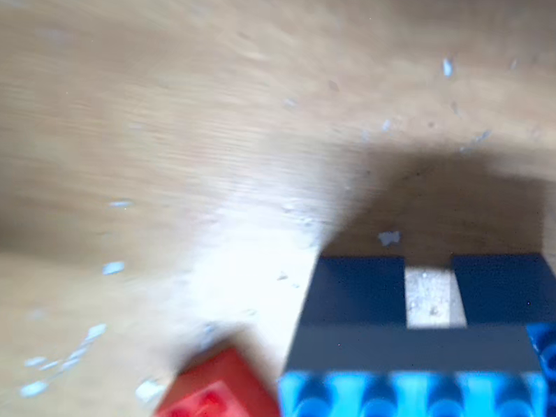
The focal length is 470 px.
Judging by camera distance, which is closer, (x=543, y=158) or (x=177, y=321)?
(x=543, y=158)

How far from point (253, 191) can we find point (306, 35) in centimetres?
5.2

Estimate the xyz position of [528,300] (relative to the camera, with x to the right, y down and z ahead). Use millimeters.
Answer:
(74, 25, 129)

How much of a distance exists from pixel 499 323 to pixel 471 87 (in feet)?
0.216

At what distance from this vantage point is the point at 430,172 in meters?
0.148

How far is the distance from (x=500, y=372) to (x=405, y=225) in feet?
0.199

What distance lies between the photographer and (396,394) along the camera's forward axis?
11.2 cm

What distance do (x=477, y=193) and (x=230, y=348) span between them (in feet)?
0.354

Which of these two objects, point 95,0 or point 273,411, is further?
point 273,411

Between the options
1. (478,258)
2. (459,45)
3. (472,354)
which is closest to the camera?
(472,354)

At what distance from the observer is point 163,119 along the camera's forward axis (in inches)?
6.40

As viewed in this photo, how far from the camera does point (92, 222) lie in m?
0.183

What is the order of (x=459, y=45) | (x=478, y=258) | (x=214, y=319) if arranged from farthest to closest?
1. (x=214, y=319)
2. (x=478, y=258)
3. (x=459, y=45)

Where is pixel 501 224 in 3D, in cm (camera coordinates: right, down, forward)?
(7.6, 0.5, 14.9)

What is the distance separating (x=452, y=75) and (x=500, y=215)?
0.047m

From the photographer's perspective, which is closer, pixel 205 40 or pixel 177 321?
pixel 205 40

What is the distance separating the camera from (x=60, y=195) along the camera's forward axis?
18.2 cm

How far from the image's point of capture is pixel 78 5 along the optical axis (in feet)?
0.510

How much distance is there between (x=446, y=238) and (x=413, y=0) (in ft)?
0.241

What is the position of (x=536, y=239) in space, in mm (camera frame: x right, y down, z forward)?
(88, 10, 148)

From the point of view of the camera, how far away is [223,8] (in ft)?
0.478

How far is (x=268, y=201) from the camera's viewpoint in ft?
0.540

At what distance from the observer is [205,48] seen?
151 millimetres
